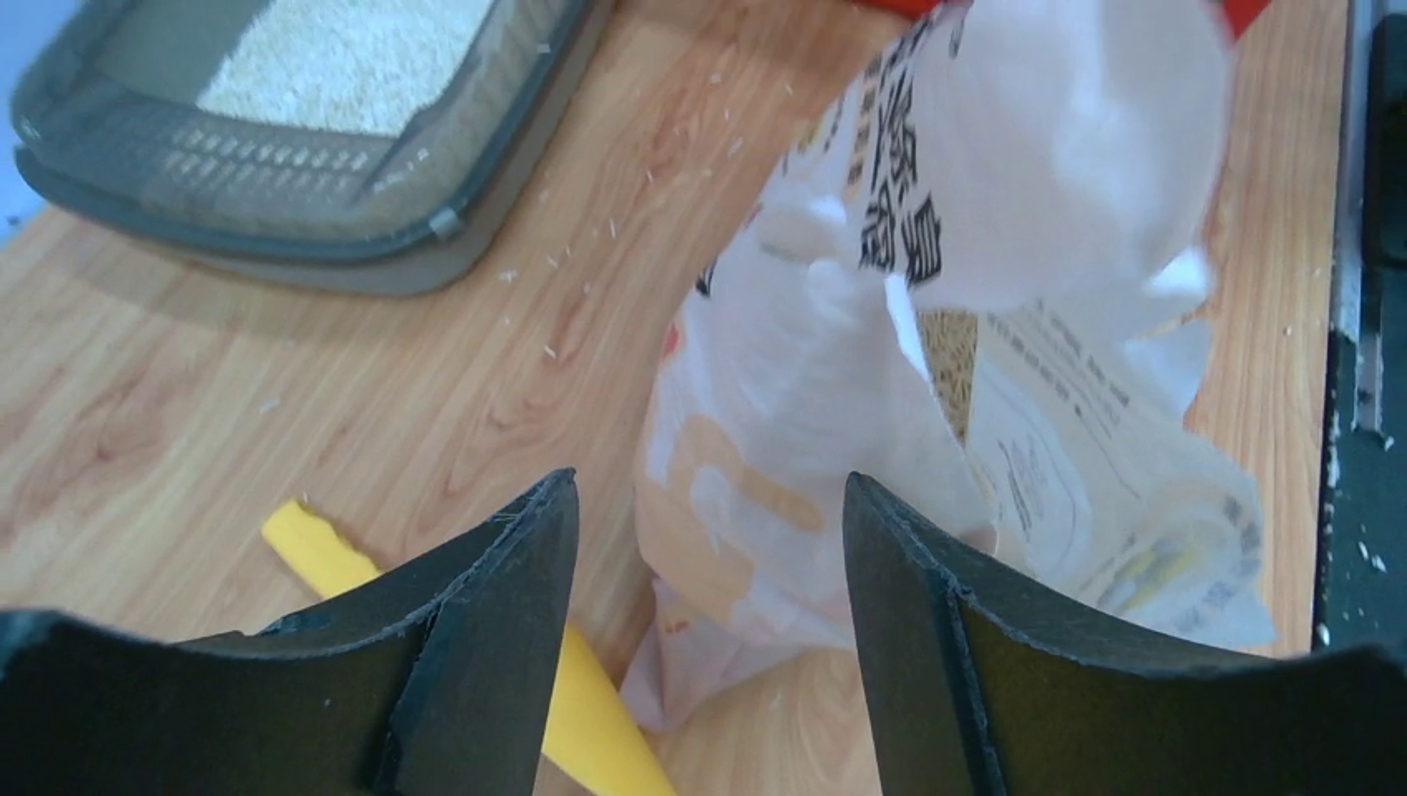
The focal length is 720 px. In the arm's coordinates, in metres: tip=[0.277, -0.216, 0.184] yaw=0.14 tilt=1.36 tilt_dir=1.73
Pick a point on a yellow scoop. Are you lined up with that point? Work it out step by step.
Yellow scoop: at (598, 750)
Going straight down, the gripper lands at: (746, 633)
Error right in the picture ≈ -0.048 m
Error up in the picture ≈ -0.048 m
Picture right, in the arm's axes = (cos(yaw), sin(yaw)) = (cos(0.14), sin(0.14)) = (0.990, 0.140)
Picture up, in the arm's axes = (-sin(yaw), cos(yaw)) = (-0.140, 0.990)
Move = error right × picture right + error up × picture up = -0.048 × (0.990, 0.140) + (-0.048) × (-0.140, 0.990) = (-0.041, -0.054) m
Goal = tip + move = (0.277, -0.216) + (-0.041, -0.054) = (0.236, -0.270) m
Length of the move = √((-0.041)² + (-0.054)²) = 0.068 m
Lined up (within 0.02 m)? 0.068 ≥ 0.02, so no
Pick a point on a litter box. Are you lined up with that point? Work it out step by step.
Litter box: at (354, 211)
Going straight down, the gripper lands at: (746, 633)
Error right in the picture ≈ -0.172 m
Error up in the picture ≈ 0.170 m
Picture right, in the arm's axes = (cos(yaw), sin(yaw)) = (cos(0.14), sin(0.14)) = (0.990, 0.140)
Picture up, in the arm's axes = (-sin(yaw), cos(yaw)) = (-0.140, 0.990)
Move = error right × picture right + error up × picture up = -0.172 × (0.990, 0.140) + 0.170 × (-0.140, 0.990) = (-0.194, 0.144) m
Goal = tip + move = (0.277, -0.216) + (-0.194, 0.144) = (0.083, -0.072) m
Length of the move = √((-0.194)² + 0.144²) = 0.242 m
Lined up (within 0.02 m)? 0.242 ≥ 0.02, so no
